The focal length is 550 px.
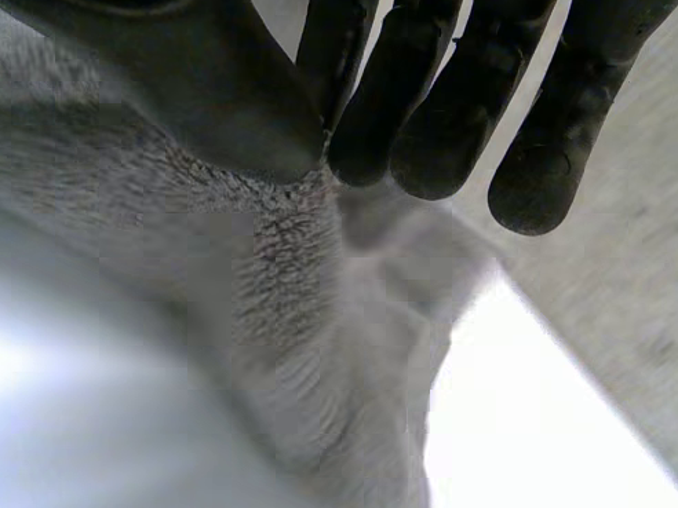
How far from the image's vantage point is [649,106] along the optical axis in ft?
1.736

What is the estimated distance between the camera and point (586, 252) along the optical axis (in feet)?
1.851

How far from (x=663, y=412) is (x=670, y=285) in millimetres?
122

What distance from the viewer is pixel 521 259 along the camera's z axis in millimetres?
607

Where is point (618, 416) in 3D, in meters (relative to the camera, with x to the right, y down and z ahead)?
(0.275, 0.161, 0.530)

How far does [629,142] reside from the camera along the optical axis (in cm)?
54.1

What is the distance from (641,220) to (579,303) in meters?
0.105

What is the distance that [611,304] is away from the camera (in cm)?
54.7

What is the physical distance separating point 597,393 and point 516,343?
4.63 inches

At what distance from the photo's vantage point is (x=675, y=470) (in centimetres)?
50.6

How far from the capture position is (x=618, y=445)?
48.8 centimetres

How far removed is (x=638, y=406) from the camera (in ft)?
1.732

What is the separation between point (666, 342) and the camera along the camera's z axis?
0.515 metres

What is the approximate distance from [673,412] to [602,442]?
0.094 metres

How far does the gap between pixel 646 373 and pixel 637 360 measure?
1.5 centimetres

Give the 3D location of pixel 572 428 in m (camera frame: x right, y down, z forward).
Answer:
(0.199, 0.149, 0.460)

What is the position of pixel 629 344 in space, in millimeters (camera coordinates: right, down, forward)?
(291, 91, 535)
